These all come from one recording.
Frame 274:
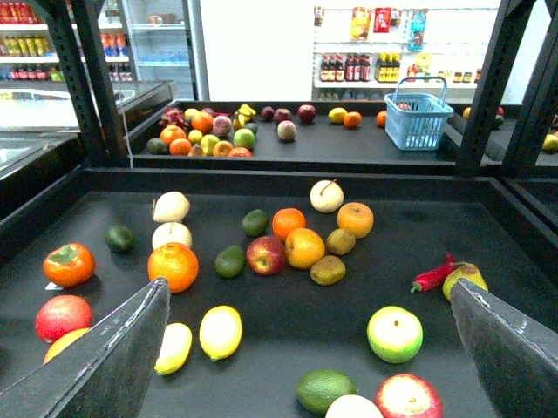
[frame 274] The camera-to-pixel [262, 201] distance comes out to 1.00 m.
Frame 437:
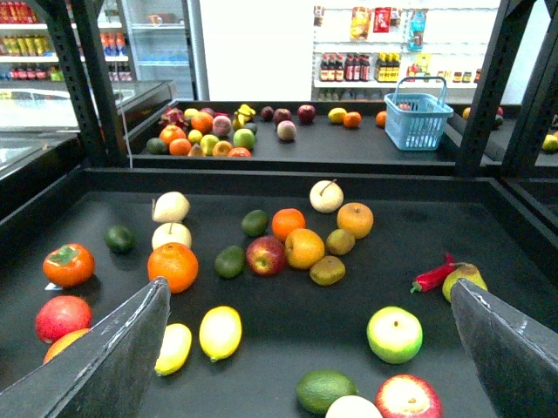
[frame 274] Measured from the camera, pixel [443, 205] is 0.98 m away.
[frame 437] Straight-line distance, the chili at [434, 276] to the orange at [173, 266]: 0.51 m.
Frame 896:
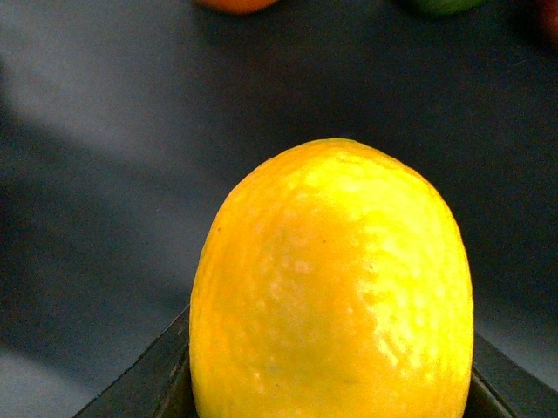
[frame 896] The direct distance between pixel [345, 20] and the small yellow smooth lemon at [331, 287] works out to 0.19 m.
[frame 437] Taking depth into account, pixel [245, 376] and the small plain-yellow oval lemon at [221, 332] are 0.08 m apart.
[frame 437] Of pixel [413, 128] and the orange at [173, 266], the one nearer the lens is the orange at [173, 266].
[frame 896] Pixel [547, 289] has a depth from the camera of 0.17 m.
